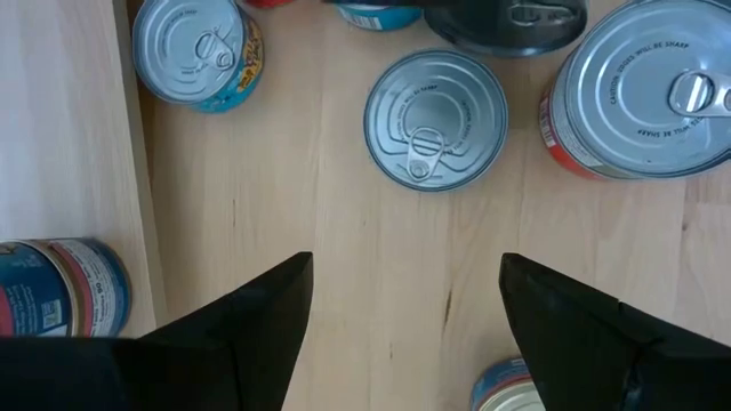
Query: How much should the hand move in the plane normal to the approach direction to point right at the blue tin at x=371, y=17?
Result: You'd move 0.9 centimetres to the left and 9.0 centimetres up.
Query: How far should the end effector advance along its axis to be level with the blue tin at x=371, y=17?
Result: Looks like 17.0 centimetres.
